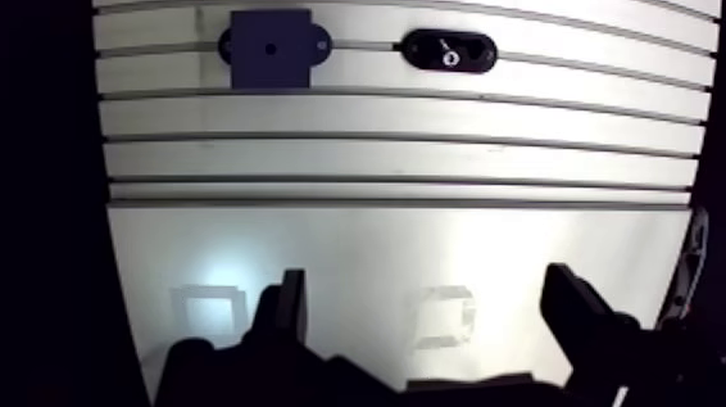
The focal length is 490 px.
Input: Give a pixel on a dark blue block, and its distance along the optical axis in m.
Output: x=249, y=69, 0.436 metres
Input: how far apart point x=541, y=132 and the table at pixel x=402, y=233
In m, please.
Output: 0.208
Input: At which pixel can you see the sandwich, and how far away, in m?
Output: No sandwich in view.
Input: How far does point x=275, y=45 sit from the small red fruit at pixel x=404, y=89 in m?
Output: No small red fruit visible.
Input: Please compute the straight-line distance between the black oval holder at pixel x=425, y=48 and point x=475, y=244. In m, please.
Output: 0.244
